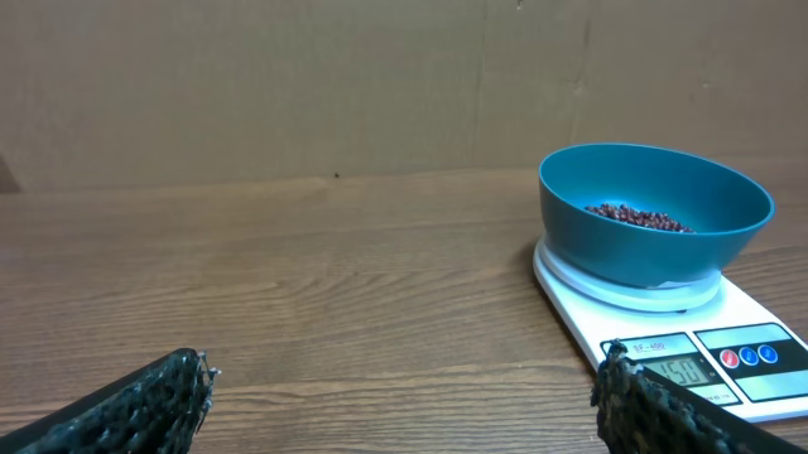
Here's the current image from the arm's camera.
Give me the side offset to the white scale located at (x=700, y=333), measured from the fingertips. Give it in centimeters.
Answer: right by 21.3 cm
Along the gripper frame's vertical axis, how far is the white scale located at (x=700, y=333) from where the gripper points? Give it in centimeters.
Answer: down by 12.5 cm
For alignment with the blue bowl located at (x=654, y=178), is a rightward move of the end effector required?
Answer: yes
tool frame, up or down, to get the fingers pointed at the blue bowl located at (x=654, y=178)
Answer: down
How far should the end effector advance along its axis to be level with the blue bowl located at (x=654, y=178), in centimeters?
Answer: about 30.2 cm
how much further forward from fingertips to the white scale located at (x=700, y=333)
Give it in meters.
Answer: about 0.160 m
